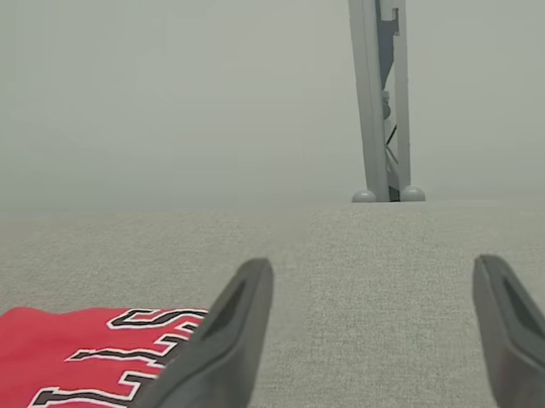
[INFO] depth to the surface at (x=203, y=204): 845 mm
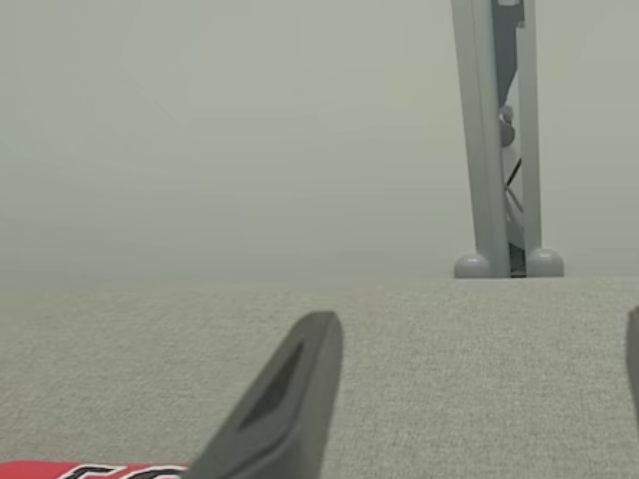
[INFO] depth to the surface at (x=151, y=327): 447 mm
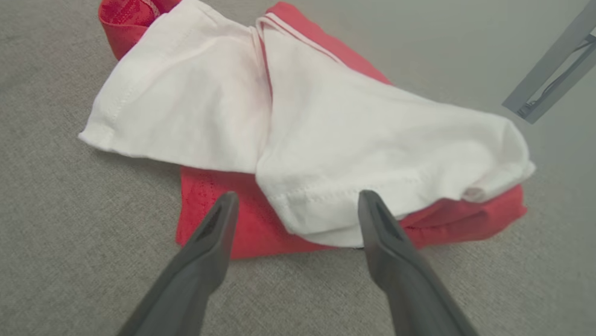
[INFO] depth to the surface at (x=138, y=44): 175 mm
